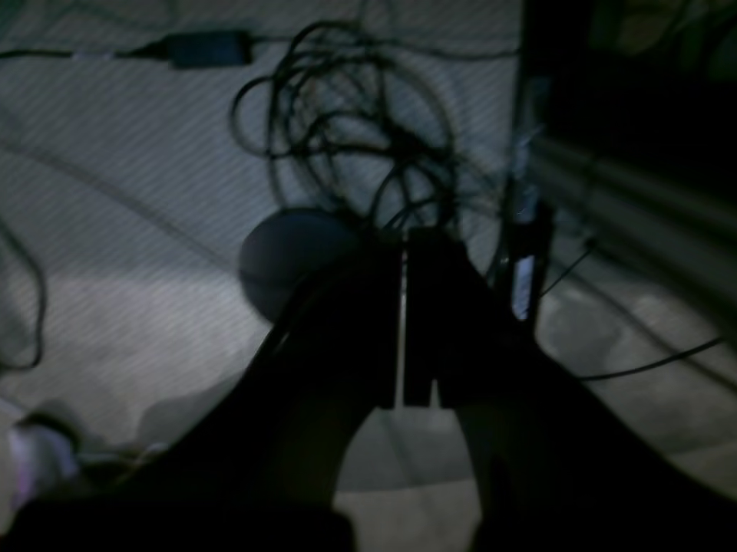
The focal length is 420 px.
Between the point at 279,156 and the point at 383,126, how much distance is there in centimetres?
6.7

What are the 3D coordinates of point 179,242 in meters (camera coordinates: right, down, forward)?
(-0.127, -0.023, 0.304)

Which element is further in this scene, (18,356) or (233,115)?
(18,356)

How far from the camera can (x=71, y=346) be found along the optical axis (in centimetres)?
36.1

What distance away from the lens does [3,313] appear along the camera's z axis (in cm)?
35.8

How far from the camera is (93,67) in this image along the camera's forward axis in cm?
26.6

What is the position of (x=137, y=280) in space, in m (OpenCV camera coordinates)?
(-0.164, 0.004, 0.323)

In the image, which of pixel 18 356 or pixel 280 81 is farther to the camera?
pixel 18 356

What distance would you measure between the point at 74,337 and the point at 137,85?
0.207 metres

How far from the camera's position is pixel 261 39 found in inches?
9.64

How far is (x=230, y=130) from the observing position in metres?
0.268

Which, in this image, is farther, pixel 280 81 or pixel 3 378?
pixel 3 378

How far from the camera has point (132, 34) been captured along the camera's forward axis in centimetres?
25.4

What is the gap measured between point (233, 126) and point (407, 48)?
11.4cm

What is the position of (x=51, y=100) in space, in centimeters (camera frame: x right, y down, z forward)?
(-19.2, -10.7, 28.0)

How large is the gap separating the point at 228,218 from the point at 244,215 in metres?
0.011

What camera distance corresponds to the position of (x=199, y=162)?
0.278 meters

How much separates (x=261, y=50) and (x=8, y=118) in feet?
0.568

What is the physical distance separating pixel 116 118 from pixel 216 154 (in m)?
0.063

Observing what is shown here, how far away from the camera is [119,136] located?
28.2cm

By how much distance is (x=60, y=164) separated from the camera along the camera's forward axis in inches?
11.71
